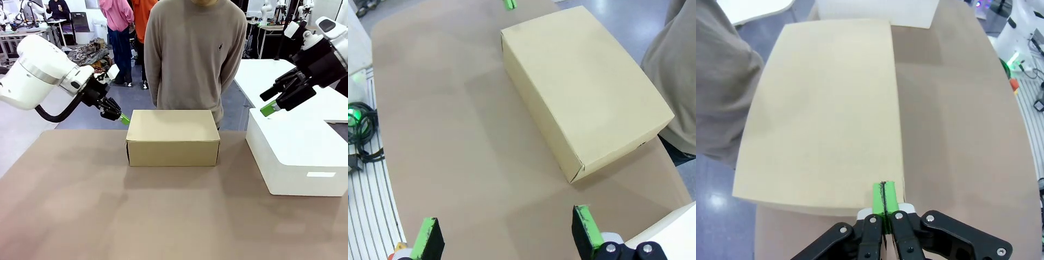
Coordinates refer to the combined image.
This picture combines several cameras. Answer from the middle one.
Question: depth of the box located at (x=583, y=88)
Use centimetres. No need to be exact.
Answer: 43 cm

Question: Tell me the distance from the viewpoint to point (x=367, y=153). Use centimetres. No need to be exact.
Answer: 66 cm

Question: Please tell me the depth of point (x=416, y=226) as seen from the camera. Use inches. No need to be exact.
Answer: 17 in

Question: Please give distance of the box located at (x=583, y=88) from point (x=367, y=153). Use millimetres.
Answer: 645 mm

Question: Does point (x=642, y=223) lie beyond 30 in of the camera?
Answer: No

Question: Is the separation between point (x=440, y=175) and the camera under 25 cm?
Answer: No

